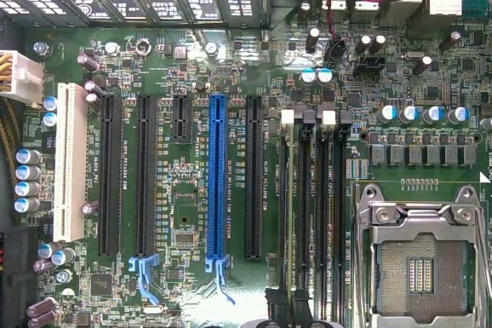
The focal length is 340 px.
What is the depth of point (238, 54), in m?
0.195
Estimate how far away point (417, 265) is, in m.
0.188
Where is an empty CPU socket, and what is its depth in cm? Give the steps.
Location: (421, 275)
Edges: (422, 233), (422, 323)
Size in the image = 323 - 233 = 90 px
Physical size: about 5.0 cm
Distance = focal length * physical size / size in the image = 340 * 5.0 / 90 = 18.9 cm
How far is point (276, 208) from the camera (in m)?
0.192
